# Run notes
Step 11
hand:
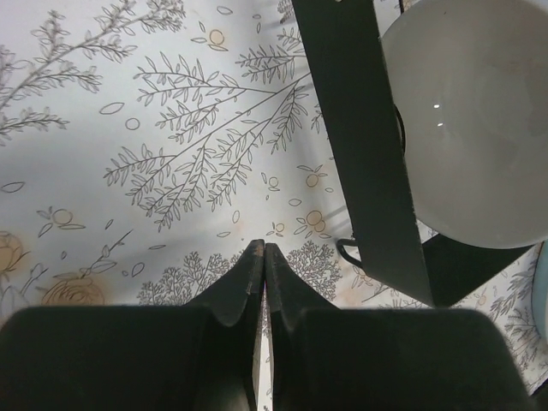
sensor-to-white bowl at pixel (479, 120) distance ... 177 mm
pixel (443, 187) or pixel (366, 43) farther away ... Pixel (443, 187)
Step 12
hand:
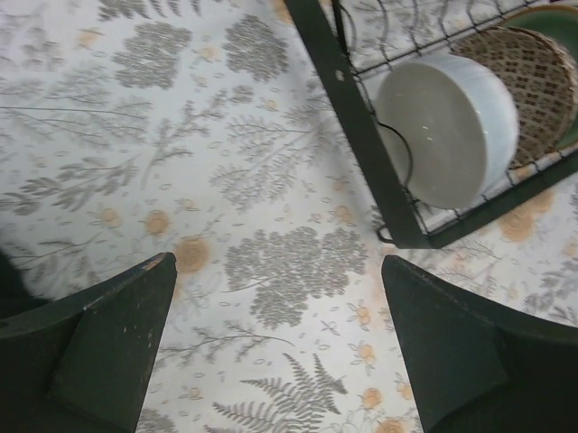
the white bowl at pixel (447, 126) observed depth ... 248 mm
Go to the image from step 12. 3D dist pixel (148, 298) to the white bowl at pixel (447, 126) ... 226 mm
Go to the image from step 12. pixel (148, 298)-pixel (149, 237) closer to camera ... Pixel (148, 298)
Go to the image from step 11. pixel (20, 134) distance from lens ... 146 mm
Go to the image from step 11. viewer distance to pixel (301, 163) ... 205 mm
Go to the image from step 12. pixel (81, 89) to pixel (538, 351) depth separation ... 229 mm
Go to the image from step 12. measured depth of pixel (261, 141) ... 319 mm
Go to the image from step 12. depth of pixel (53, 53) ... 287 mm
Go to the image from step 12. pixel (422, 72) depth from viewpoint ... 248 mm
